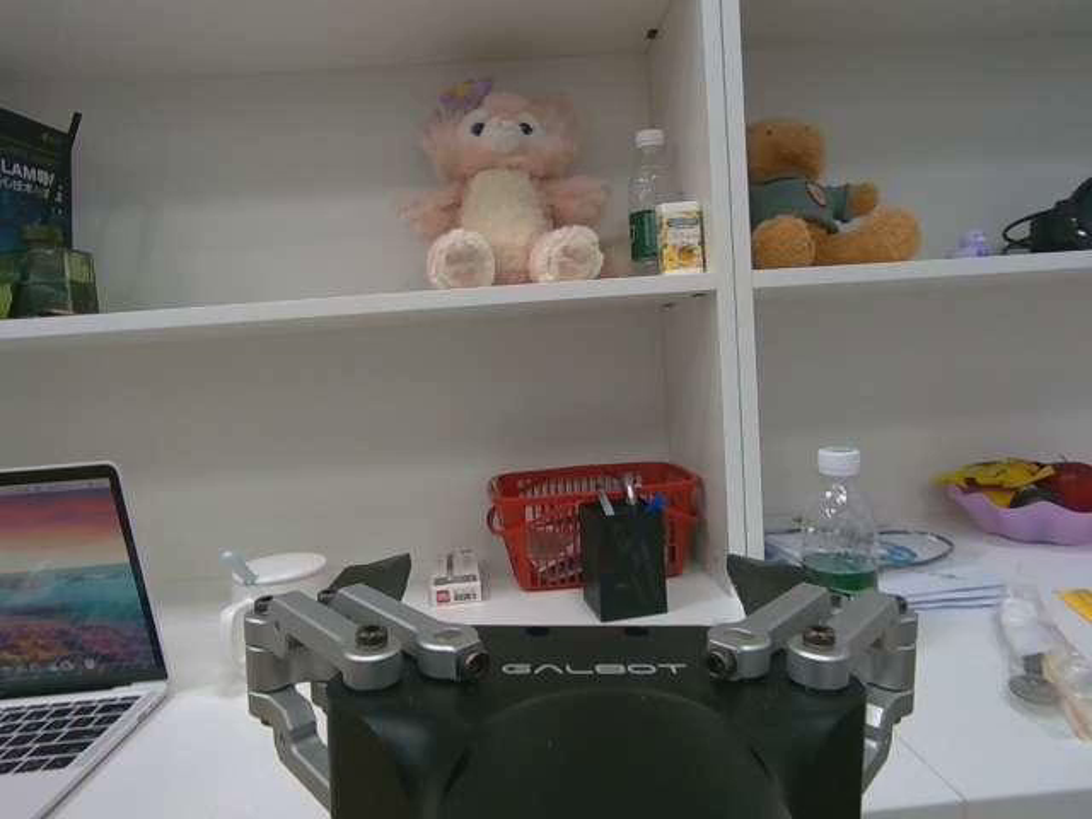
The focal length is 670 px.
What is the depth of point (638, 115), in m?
0.897
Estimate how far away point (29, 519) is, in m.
0.537
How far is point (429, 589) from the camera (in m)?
0.817
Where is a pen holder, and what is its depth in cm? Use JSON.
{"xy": [623, 557], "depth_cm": 67.5}
